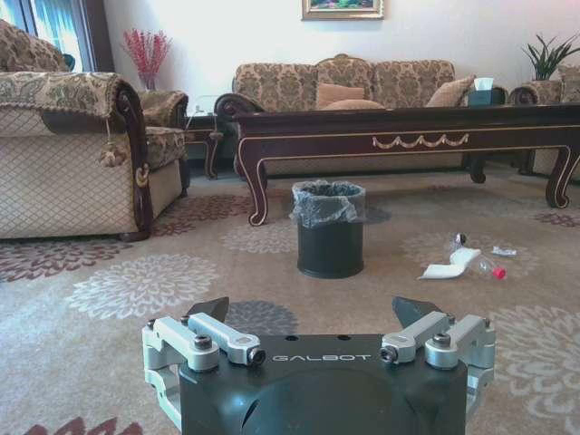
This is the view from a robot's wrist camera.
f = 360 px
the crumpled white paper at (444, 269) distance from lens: 1102 millimetres
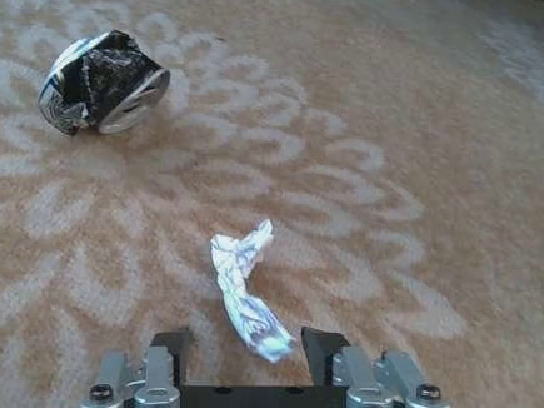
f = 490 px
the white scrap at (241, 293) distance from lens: 231 millimetres
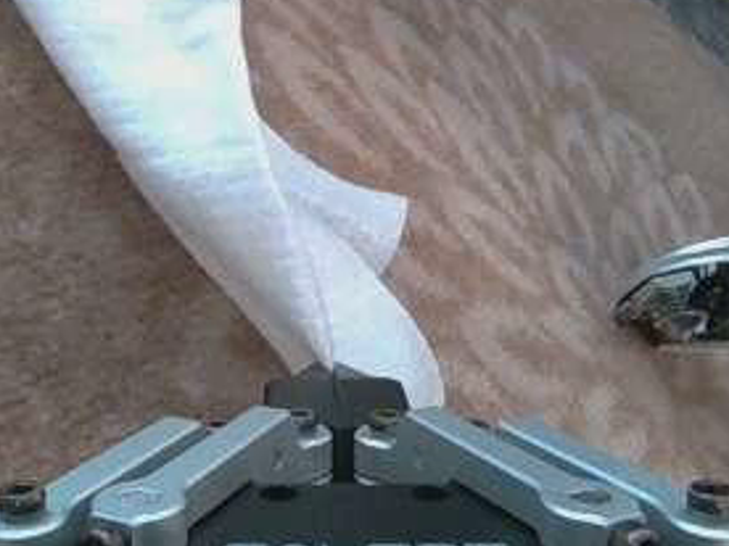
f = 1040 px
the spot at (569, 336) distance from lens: 386 millimetres
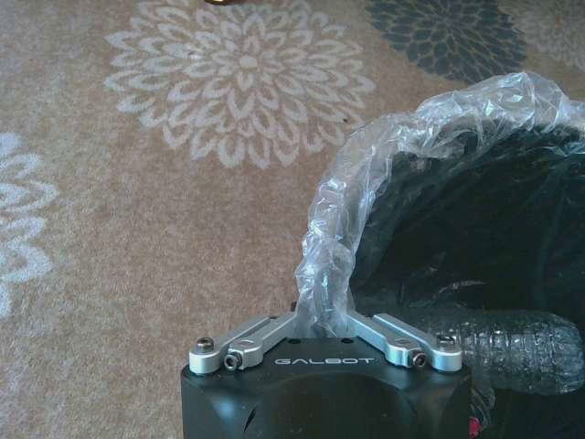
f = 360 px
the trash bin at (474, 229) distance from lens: 242 millimetres
